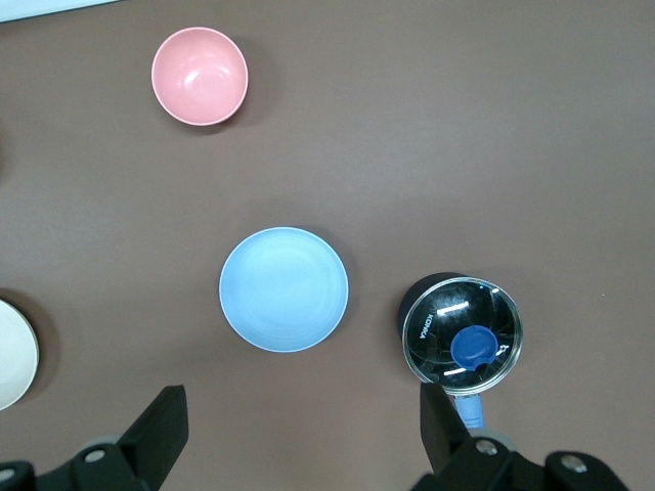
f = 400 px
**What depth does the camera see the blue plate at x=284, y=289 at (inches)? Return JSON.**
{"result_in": 24.9}

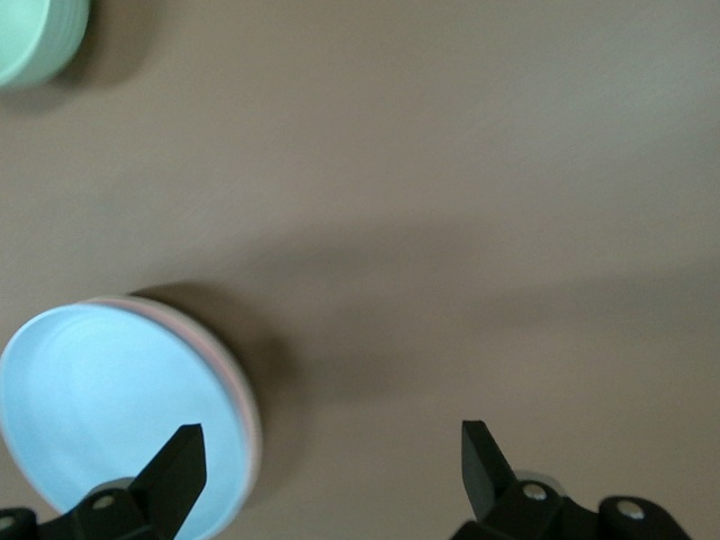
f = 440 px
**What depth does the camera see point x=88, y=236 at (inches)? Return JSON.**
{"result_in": 12.8}

